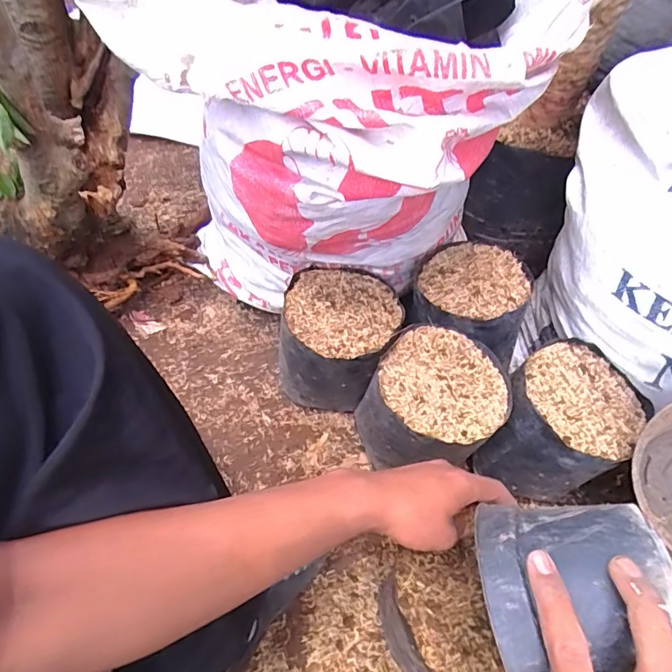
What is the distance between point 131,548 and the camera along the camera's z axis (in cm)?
29.5

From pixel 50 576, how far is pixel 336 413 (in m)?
0.47

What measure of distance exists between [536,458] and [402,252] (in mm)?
306

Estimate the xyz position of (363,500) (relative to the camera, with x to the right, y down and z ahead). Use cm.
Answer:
(2.1, 12.7, 36.7)

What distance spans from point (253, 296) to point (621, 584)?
64.9 cm

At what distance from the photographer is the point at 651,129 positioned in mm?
542

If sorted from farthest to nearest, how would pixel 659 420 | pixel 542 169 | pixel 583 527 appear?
pixel 542 169 > pixel 659 420 > pixel 583 527

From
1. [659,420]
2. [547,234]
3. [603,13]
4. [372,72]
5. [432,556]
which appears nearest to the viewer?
[372,72]

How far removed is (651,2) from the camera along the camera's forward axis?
2.705 feet

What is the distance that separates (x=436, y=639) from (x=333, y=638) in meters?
0.18

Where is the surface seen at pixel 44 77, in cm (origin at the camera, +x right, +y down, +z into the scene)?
(-38.6, -34.2, 63.1)

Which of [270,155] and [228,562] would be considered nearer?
[228,562]

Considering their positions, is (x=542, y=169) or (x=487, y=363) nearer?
(x=487, y=363)

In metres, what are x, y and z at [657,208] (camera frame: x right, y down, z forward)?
(0.341, -0.135, 0.505)

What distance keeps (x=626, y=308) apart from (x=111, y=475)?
55.6 centimetres

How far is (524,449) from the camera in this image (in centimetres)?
56.1

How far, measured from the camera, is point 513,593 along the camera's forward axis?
0.28 m

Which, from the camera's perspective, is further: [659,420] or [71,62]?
[71,62]

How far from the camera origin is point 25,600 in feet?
0.86

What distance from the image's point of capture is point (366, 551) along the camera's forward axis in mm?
595

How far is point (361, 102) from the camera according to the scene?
425 mm

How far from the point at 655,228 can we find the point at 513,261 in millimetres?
184

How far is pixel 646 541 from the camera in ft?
0.92
